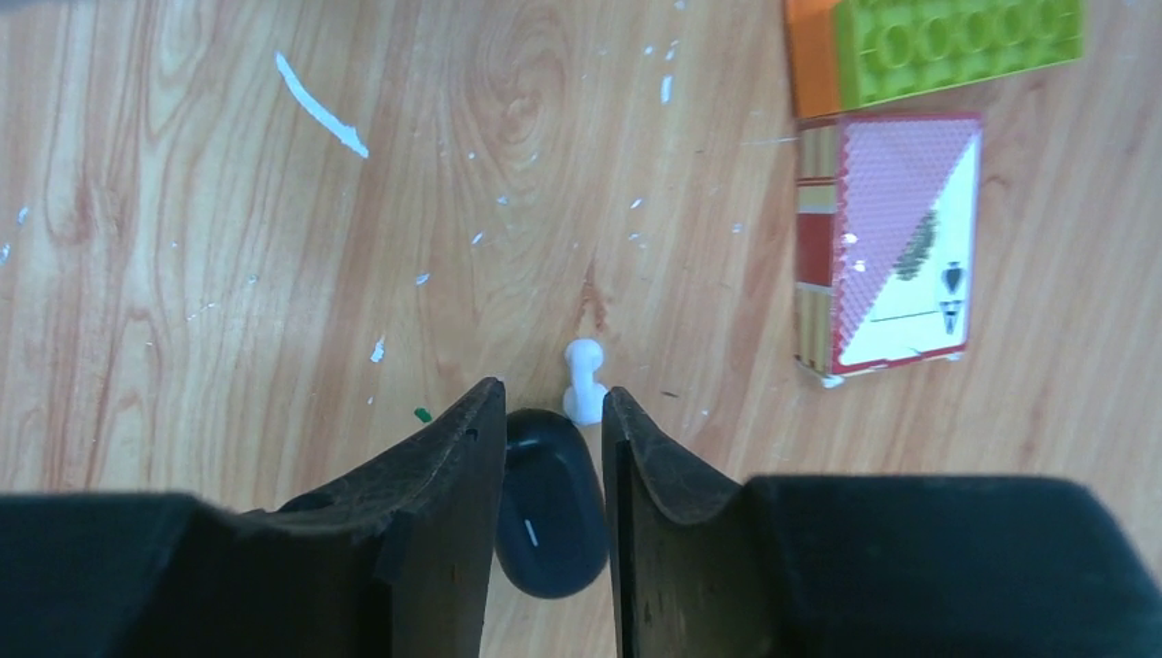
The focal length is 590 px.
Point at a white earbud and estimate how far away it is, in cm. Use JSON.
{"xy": [583, 400], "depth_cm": 19.9}
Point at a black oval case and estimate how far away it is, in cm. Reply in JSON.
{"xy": [550, 524], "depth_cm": 18.4}
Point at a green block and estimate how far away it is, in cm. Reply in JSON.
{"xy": [917, 47], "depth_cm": 18.4}
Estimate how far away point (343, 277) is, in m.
0.173
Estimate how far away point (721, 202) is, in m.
0.206
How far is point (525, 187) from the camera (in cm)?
18.4
